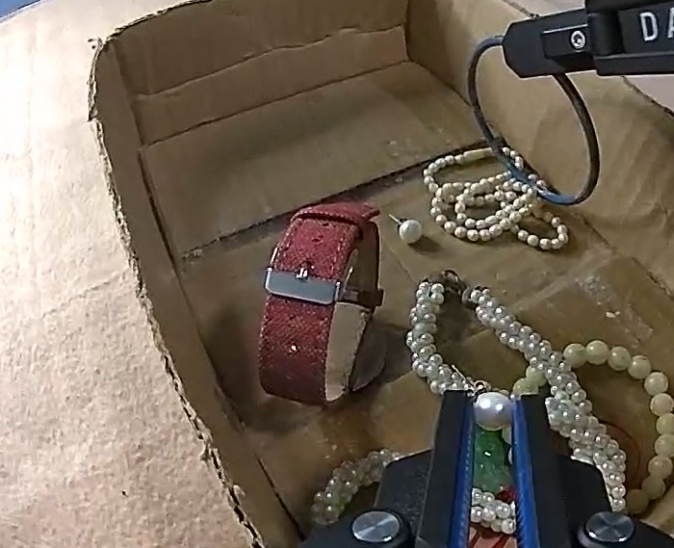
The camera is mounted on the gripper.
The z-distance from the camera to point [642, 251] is 20.4cm.
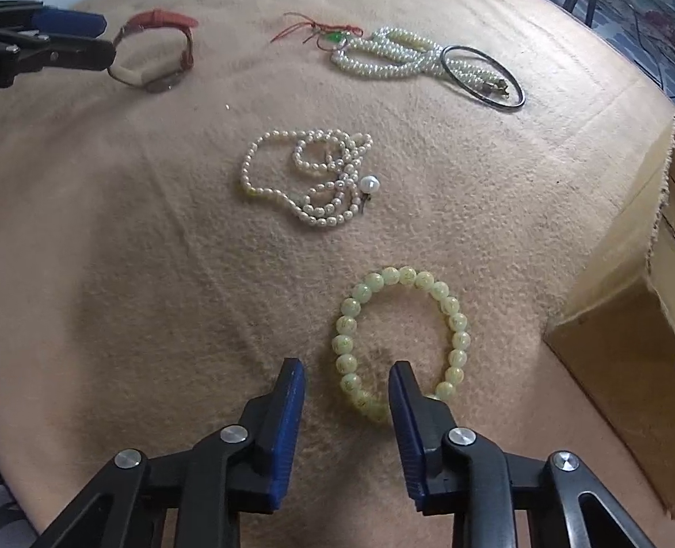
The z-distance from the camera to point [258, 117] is 17.8cm.
